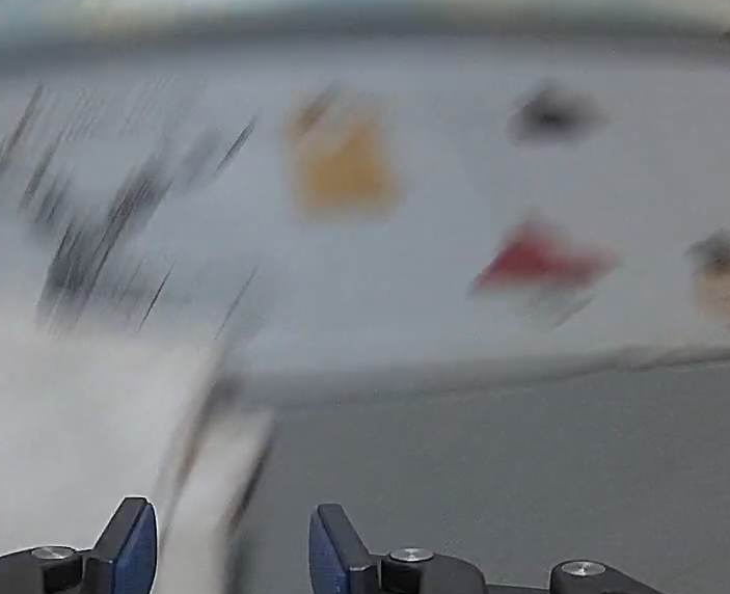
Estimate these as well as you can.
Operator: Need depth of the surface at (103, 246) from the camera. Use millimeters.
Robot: 421 mm
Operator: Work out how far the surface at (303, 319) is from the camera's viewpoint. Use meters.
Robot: 0.397 m
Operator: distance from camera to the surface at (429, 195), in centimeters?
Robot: 47.7 cm
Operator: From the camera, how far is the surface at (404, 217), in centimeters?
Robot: 46.1 cm
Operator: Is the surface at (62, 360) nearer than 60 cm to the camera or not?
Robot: Yes
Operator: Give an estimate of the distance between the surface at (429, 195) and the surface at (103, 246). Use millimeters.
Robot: 198 mm
